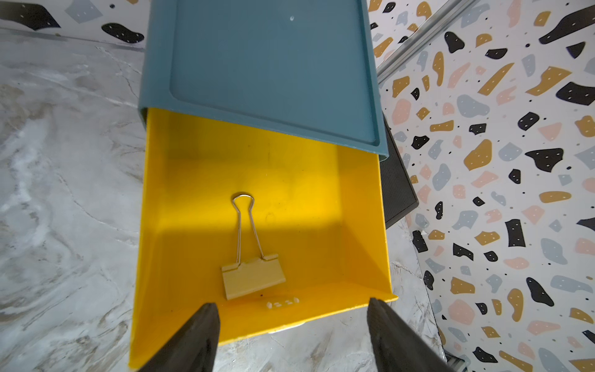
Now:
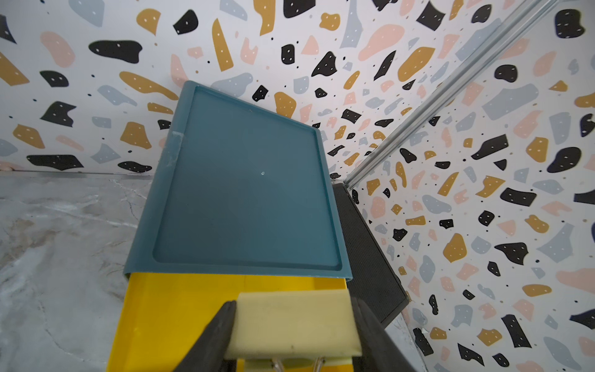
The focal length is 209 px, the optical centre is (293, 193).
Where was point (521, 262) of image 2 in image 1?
[549, 169]
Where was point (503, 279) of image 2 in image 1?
[522, 187]
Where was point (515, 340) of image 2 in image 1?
[511, 240]
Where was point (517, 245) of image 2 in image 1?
[553, 151]
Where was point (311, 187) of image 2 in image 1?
[349, 50]
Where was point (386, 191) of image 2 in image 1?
[415, 91]
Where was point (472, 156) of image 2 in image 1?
[540, 39]
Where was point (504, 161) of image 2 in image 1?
[581, 45]
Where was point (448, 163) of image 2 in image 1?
[504, 50]
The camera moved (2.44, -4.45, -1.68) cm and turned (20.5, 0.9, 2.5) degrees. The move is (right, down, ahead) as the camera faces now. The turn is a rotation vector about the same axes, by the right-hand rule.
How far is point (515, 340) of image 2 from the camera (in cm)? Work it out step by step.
Match in image 1: (511, 240)
Lens distortion: small, but non-square pixels can throw off triangulation
Depth ≈ 38.4 cm
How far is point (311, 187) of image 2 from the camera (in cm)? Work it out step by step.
Match in image 1: (349, 50)
Lens distortion: small, but non-square pixels can throw off triangulation
Depth ≈ 24.5 cm
